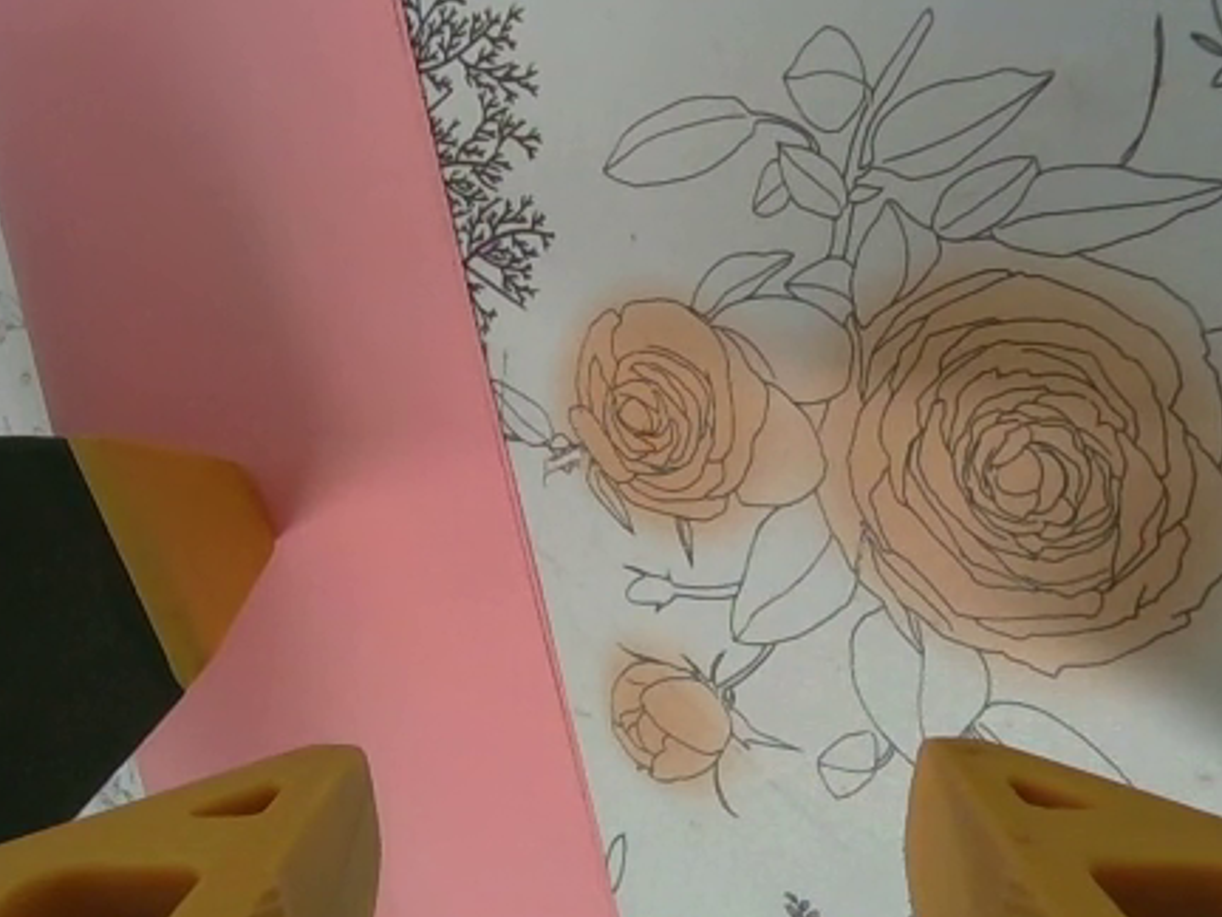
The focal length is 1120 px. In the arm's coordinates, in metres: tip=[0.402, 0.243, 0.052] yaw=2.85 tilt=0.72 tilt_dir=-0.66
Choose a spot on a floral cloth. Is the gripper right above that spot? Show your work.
Floral cloth: at (982, 125)
Spot straight below the gripper: (851, 652)
Error right in the picture ~ 0.012 m
Error up in the picture ~ 0.055 m
Picture right, in the arm's axes = (cos(yaw), sin(yaw)) = (cos(2.85), sin(2.85)) = (-0.958, 0.287)
Picture up, in the arm's axes = (-sin(yaw), cos(yaw)) = (-0.287, -0.958)
Move = error right * picture right + error up * picture up = 0.012 * (-0.958, 0.287) + 0.055 * (-0.287, -0.958) = (-0.027, -0.049) m
Goal = tip + move = (0.402, 0.243) + (-0.027, -0.049) = (0.375, 0.194) m
Distance to move = sqrt((-0.027)**2 + (-0.049)**2) = 0.056 m
Lined up (within 0.02 m)? 0.056 >= 0.02, so no
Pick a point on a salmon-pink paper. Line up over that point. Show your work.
Salmon-pink paper: at (196, 89)
Spot straight below the gripper: (851, 652)
Error right in the picture ~ -0.115 m
Error up in the picture ~ 0.063 m
Picture right, in the arm's axes = (cos(yaw), sin(yaw)) = (cos(2.85), sin(2.85)) = (-0.958, 0.287)
Picture up, in the arm's axes = (-sin(yaw), cos(yaw)) = (-0.287, -0.958)
Move = error right * picture right + error up * picture up = -0.115 * (-0.958, 0.287) + 0.063 * (-0.287, -0.958) = (0.092, -0.093) m
Goal = tip + move = (0.402, 0.243) + (0.092, -0.093) = (0.494, 0.150) m
Distance to move = sqrt(0.092**2 + (-0.093)**2) = 0.131 m
Lined up before moving (within 0.02 m)? 0.131 >= 0.02, so no
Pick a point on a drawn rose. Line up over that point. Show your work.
Drawn rose: at (1025, 493)
Spot straight below the gripper: (851, 652)
Error right in the picture ~ 0.018 m
Error up in the picture ~ 0.021 m
Picture right, in the arm's axes = (cos(yaw), sin(yaw)) = (cos(2.85), sin(2.85)) = (-0.958, 0.287)
Picture up, in the arm's axes = (-sin(yaw), cos(yaw)) = (-0.287, -0.958)
Move = error right * picture right + error up * picture up = 0.018 * (-0.958, 0.287) + 0.021 * (-0.287, -0.958) = (-0.023, -0.015) m
Goal = tip + move = (0.402, 0.243) + (-0.023, -0.015) = (0.379, 0.228) m
Distance to move = sqrt((-0.023)**2 + (-0.015)**2) = 0.027 m
Lined up before moving (within 0.02 m)? 0.027 >= 0.02, so no
